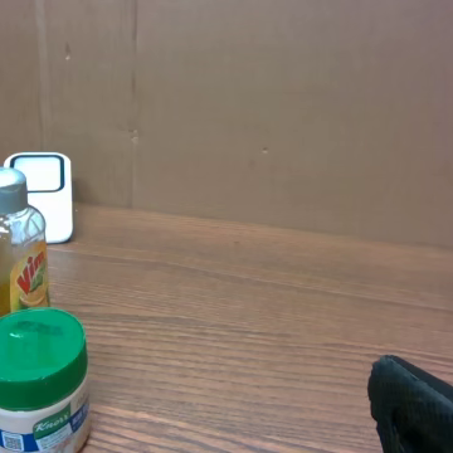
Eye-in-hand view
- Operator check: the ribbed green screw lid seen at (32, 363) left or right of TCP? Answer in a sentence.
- Aligning the TCP with the ribbed green screw lid seen at (32, 363) requires a shift to the left.
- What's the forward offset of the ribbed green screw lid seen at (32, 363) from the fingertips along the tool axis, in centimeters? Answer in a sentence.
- Projected onto the approach axis, the distance from the fingertips to the ribbed green screw lid seen at (32, 363) comes to 10.6 cm.
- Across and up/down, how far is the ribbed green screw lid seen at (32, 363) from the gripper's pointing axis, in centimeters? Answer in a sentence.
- The gripper should go 8.2 cm to the left and 9.8 cm down.
